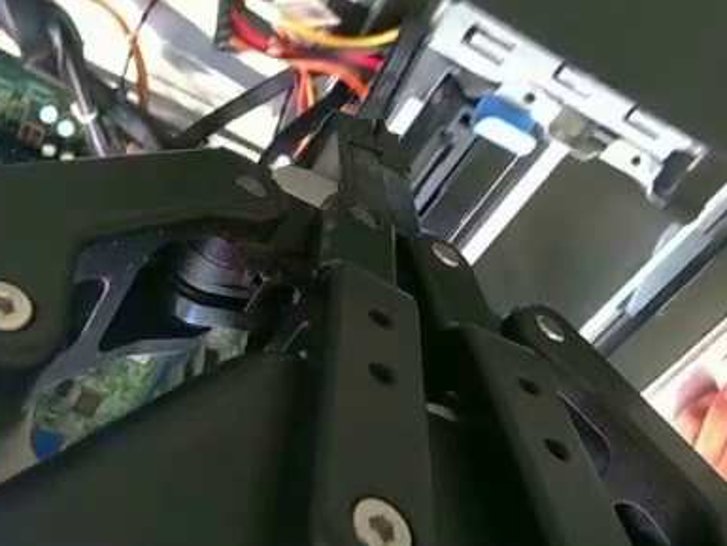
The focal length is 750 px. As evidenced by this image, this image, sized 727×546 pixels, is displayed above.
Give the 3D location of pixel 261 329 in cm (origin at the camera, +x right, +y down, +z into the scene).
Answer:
(-1.5, 0.8, 10.9)

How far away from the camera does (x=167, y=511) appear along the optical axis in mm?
64

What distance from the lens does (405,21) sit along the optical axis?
0.545ft

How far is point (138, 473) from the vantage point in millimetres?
66

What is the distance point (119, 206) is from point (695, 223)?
6.53 inches

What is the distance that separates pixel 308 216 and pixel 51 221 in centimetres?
4.5

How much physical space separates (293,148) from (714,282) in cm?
12.8

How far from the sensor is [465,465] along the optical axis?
88mm

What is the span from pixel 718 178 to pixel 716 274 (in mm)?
28

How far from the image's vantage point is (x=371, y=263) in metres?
0.11

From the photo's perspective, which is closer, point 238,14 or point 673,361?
point 238,14

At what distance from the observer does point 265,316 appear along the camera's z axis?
0.11 metres

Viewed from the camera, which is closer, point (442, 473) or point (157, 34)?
point (442, 473)

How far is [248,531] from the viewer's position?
6.6cm

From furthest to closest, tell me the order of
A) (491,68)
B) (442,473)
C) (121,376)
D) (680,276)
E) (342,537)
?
(121,376) → (680,276) → (491,68) → (442,473) → (342,537)

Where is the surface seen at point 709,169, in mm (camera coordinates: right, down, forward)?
(87, -27, 195)

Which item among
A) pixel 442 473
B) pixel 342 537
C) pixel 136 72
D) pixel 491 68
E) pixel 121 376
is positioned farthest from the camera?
pixel 121 376

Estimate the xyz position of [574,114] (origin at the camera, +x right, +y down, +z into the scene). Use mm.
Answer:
(55, -42, 199)

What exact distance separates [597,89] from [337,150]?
7.5 centimetres

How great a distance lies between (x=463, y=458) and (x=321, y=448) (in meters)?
0.03

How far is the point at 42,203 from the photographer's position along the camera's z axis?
83mm

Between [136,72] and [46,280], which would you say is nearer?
[46,280]

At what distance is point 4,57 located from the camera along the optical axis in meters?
0.32
